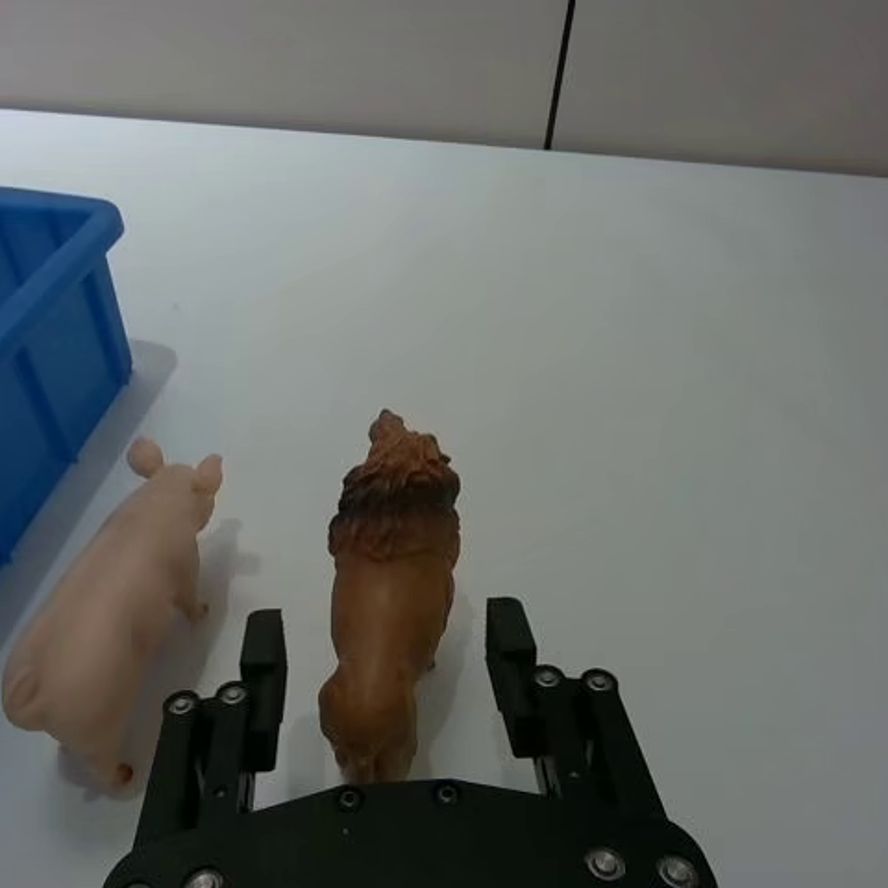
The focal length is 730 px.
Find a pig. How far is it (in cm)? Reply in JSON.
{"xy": [82, 655], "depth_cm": 16.8}
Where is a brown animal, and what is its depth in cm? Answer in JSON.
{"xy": [394, 526], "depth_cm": 16.7}
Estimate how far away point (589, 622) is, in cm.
22.7
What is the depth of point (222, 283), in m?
0.365
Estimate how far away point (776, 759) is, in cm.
19.6
